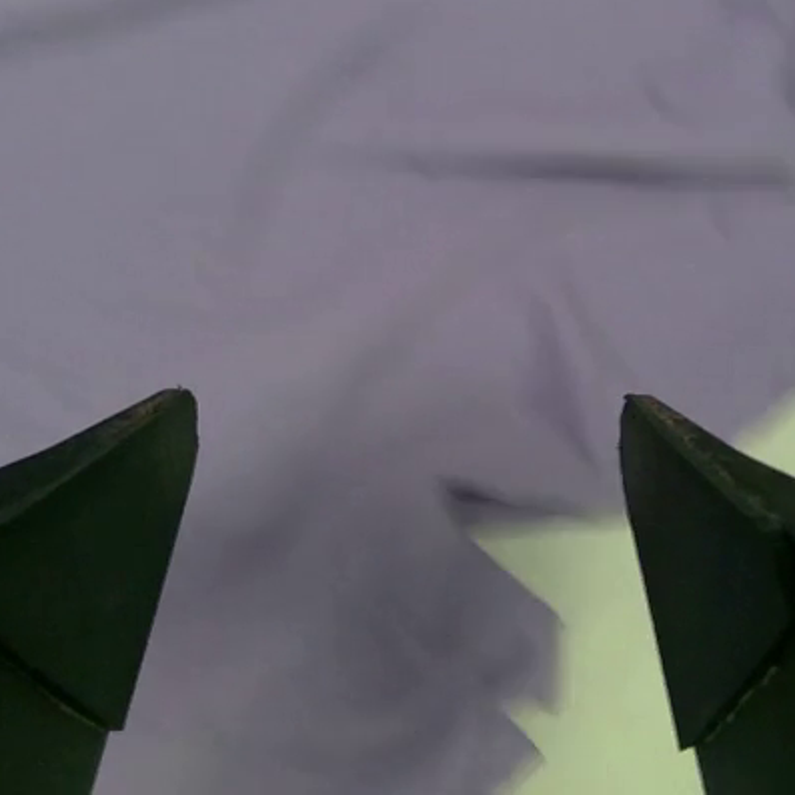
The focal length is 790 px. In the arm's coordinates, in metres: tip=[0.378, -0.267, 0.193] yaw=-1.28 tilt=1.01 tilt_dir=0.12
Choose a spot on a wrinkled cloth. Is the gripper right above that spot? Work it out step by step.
Wrinkled cloth: pixel (413, 149)
Where the gripper would land: (310, 405)
Error right in the picture ~ 0.042 m
Error up in the picture ~ 0.110 m
Picture right, in the arm's axes = (cos(yaw), sin(yaw)) = (cos(-1.28), sin(-1.28)) = (0.287, -0.958)
Picture up, in the arm's axes = (-sin(yaw), cos(yaw)) = (0.958, 0.287)
Move = error right * picture right + error up * picture up = 0.042 * (0.287, -0.958) + 0.110 * (0.958, 0.287) = (0.117, -0.009) m
New position = tip + move = (0.378, -0.267) + (0.117, -0.009) = (0.495, -0.276) m
Length of the move = sqrt(0.117**2 + (-0.009)**2) = 0.117 m
Lined up (within 0.02 m)? 0.117 >= 0.02, so no
